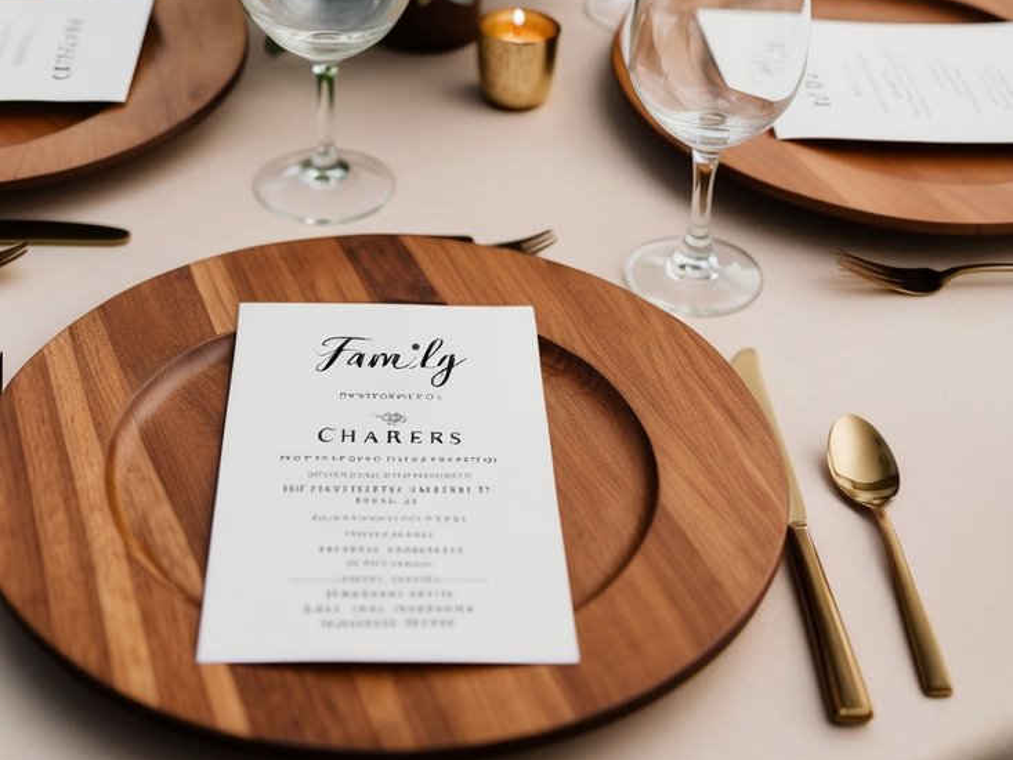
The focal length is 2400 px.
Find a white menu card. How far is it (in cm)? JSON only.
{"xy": [384, 494], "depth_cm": 97.4}
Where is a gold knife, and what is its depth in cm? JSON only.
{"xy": [811, 581], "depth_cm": 96.9}
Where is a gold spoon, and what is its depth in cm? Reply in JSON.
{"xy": [874, 494], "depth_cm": 102.0}
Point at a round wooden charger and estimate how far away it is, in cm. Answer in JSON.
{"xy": [152, 498], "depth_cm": 97.0}
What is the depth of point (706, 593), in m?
0.925
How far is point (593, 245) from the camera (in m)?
1.184
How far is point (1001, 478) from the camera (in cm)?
103.8
